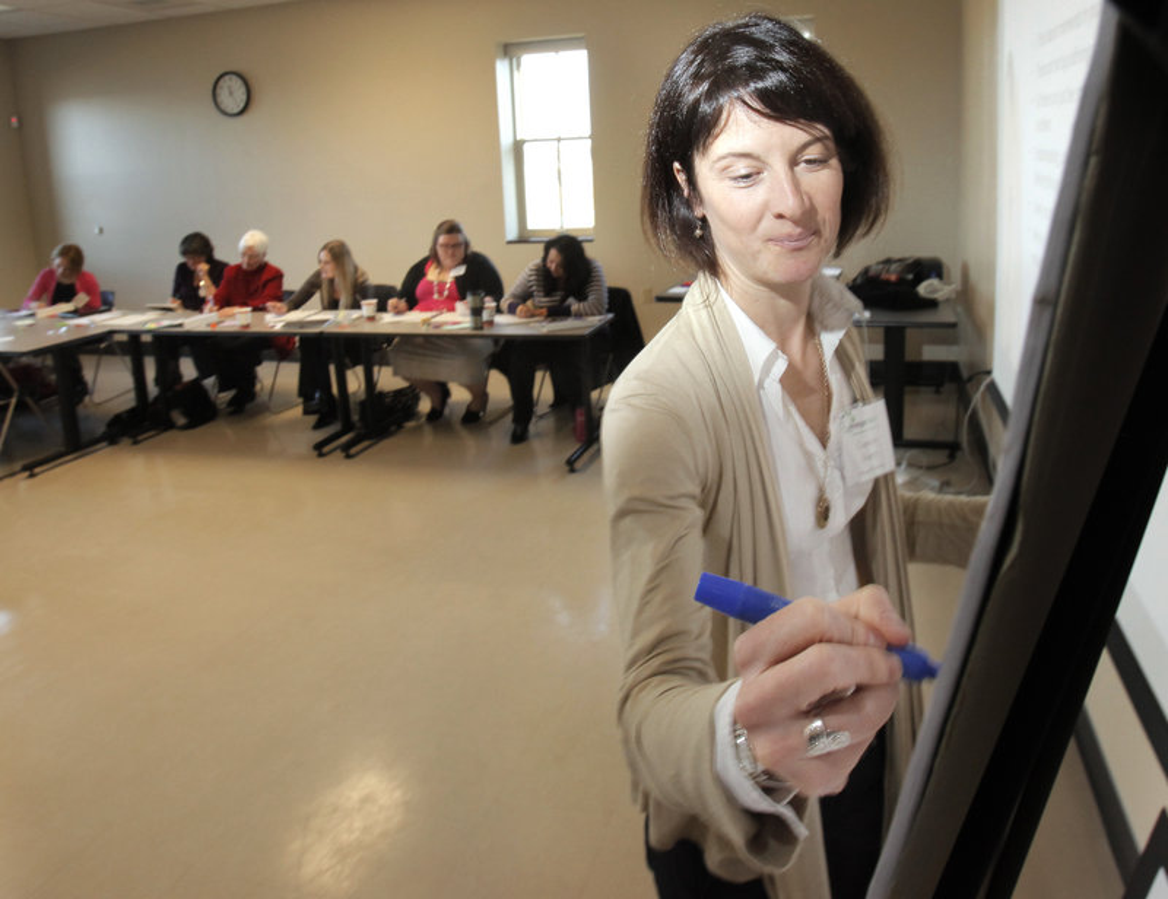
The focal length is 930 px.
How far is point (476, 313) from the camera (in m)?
5.23
